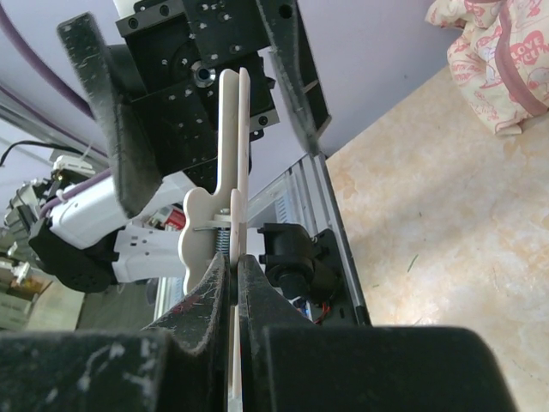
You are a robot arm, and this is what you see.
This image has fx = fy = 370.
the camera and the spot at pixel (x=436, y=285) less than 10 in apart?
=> no
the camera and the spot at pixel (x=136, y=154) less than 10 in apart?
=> yes
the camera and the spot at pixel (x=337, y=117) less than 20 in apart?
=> no
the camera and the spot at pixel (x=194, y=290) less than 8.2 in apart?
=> yes
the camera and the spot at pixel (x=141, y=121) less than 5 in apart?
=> no
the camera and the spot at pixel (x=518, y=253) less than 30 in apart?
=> yes
